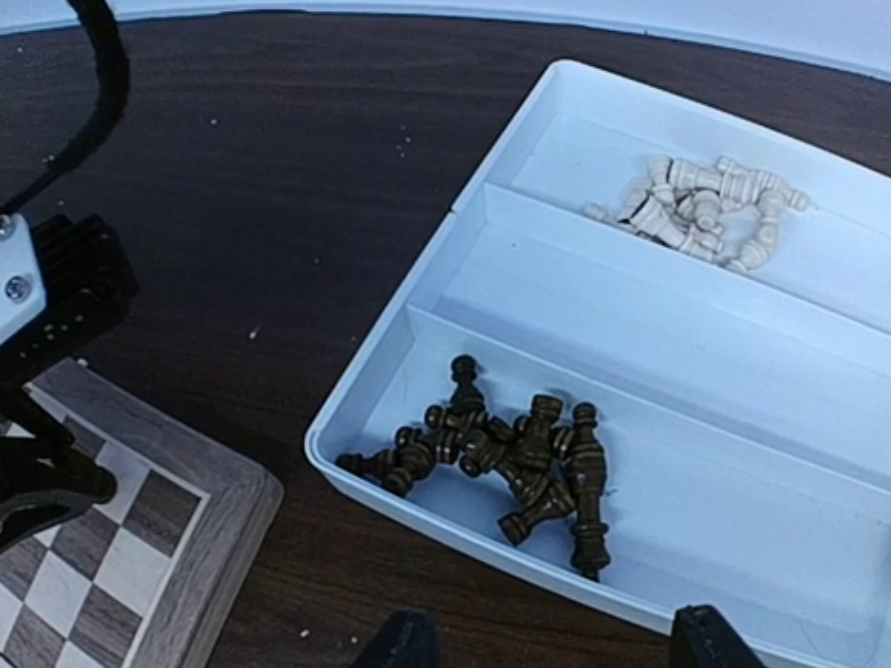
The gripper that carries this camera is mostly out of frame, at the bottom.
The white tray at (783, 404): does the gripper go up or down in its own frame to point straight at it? Down.
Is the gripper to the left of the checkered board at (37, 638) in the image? No.
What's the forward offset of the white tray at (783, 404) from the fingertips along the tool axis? 19.1 cm.
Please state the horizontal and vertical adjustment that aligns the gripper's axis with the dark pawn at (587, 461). Right: 1.6 cm, then down: 8.4 cm.
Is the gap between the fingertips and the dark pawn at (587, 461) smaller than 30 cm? Yes.
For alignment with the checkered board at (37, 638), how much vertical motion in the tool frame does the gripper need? Down: 12.7 cm.
